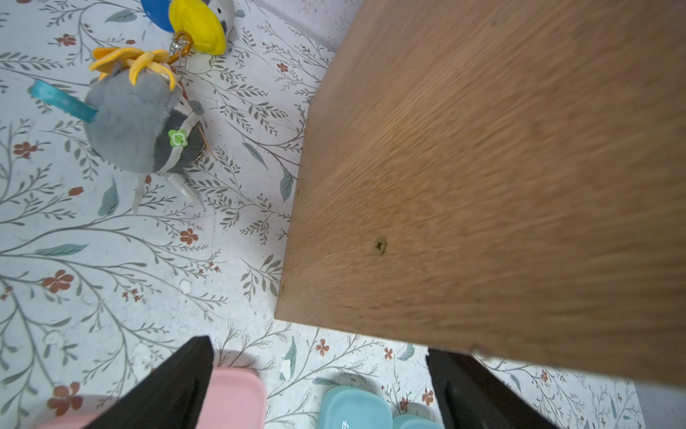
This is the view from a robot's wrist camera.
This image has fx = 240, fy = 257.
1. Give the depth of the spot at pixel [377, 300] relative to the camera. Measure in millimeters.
About 98 mm.
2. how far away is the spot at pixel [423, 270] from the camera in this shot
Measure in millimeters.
About 80 mm.
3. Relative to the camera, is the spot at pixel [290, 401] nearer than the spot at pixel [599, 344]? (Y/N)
N.
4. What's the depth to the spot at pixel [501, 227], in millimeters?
About 60 mm.
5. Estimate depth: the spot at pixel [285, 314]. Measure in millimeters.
About 203 mm.
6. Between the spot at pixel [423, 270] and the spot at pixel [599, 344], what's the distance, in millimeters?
About 41 mm.
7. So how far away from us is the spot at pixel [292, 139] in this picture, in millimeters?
About 301 mm.
